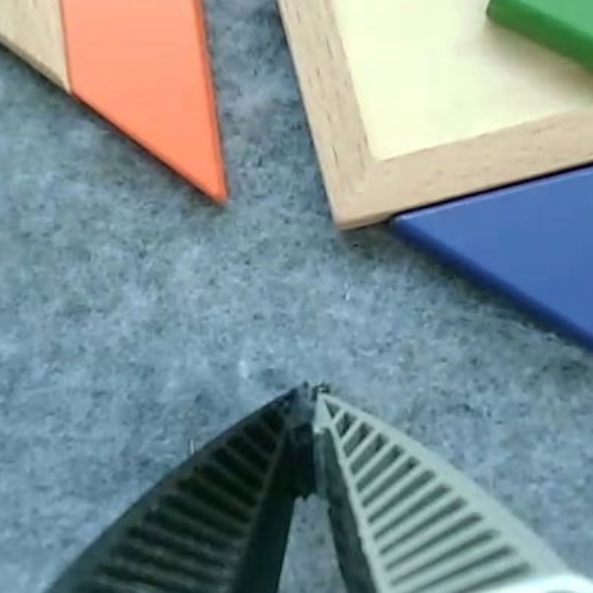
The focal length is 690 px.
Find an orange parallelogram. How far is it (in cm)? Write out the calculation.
Position in the image: (140, 70)
Edge pixels: (70, 79), (209, 62)
Apparent span = √((209 − 70)² + (79 − 62)²) = 140 px
Physical span ≈ 2.6 cm
Distance from the camera = focal length × physical span / apparent span = 690 × 2.6 / 140 = 12.8 cm
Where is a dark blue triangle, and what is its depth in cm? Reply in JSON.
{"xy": [580, 244], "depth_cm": 12.3}
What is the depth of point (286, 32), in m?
0.13
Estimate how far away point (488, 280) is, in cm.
12.5
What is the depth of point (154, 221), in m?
0.14
